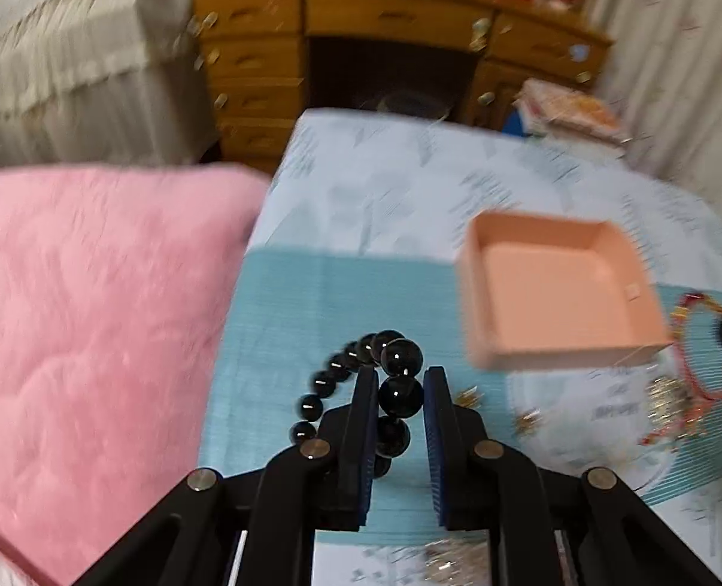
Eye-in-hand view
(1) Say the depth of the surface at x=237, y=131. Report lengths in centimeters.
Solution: About 115 centimeters from the camera.
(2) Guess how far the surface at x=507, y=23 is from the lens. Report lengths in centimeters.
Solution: Roughly 71 centimeters from the viewpoint.
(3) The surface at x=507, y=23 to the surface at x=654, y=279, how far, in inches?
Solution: Close to 31 inches.
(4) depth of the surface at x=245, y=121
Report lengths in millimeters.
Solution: Somewhere near 1108 millimeters.
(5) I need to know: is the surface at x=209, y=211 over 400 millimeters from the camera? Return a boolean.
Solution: true
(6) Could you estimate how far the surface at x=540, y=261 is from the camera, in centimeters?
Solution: Estimated at 32 centimeters.
